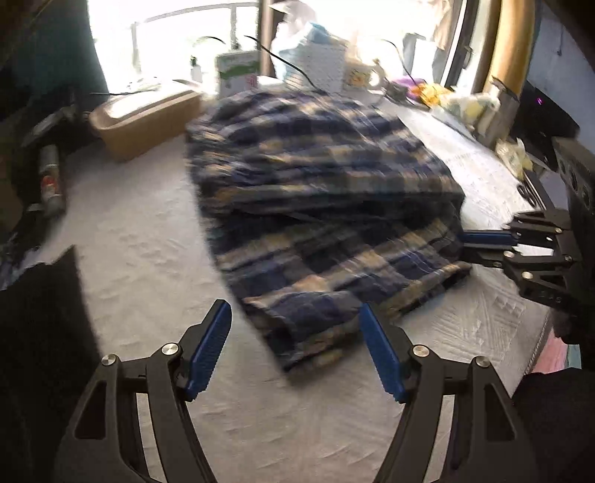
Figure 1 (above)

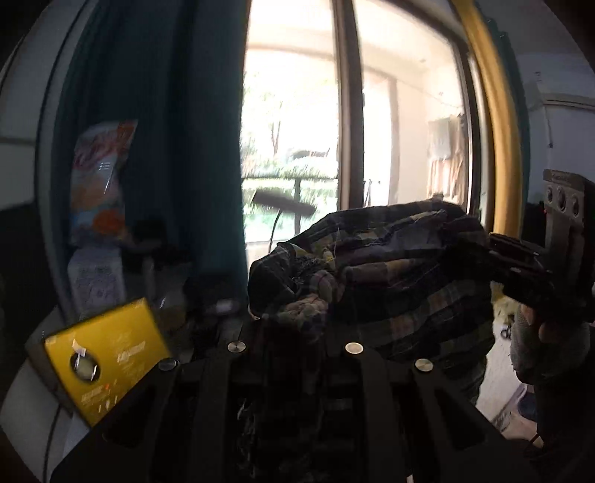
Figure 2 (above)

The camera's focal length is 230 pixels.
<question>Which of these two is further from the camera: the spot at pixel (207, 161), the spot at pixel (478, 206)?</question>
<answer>spot at pixel (478, 206)</answer>
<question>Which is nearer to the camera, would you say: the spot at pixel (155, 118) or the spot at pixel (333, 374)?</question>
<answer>spot at pixel (333, 374)</answer>
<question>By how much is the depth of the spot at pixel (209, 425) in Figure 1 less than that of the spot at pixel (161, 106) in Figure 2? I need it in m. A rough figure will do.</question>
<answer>0.30</answer>
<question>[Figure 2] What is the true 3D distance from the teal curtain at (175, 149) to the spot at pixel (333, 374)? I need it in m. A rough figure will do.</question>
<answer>0.51</answer>
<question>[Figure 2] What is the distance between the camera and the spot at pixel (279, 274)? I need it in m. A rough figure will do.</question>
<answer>0.10</answer>
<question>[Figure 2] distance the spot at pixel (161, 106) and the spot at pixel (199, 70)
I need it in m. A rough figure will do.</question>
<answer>0.13</answer>
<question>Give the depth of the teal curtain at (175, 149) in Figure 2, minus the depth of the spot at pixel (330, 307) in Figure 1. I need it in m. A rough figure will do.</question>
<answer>0.29</answer>
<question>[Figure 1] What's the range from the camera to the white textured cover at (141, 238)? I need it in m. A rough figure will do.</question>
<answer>0.16</answer>
